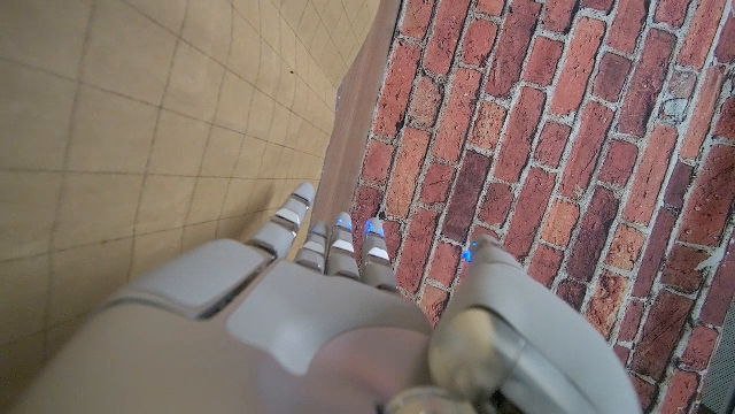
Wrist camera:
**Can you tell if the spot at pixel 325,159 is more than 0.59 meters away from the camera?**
No

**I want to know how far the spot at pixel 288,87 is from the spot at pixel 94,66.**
12.3 centimeters

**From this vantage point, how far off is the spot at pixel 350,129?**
40.5 centimeters

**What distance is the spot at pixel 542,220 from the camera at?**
54.0 centimeters

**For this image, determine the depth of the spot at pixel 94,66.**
7.6 centimeters

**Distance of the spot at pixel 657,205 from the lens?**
52.5 centimeters

